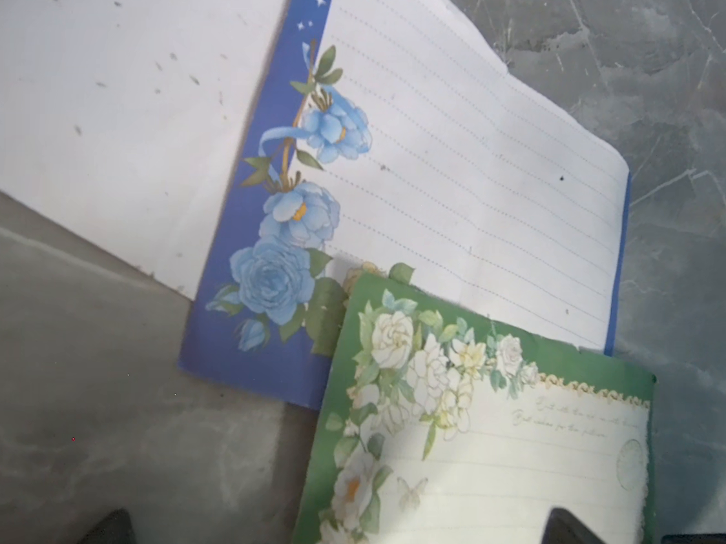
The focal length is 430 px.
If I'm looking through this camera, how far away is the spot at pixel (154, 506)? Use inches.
I'd estimate 4 inches.
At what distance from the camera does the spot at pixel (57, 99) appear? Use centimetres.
10 centimetres.
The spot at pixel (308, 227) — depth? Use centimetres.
Around 12 centimetres.
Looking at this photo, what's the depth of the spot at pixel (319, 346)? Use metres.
About 0.12 metres from the camera.
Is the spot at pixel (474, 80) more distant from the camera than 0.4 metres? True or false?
False
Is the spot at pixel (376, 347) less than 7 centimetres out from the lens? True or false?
False
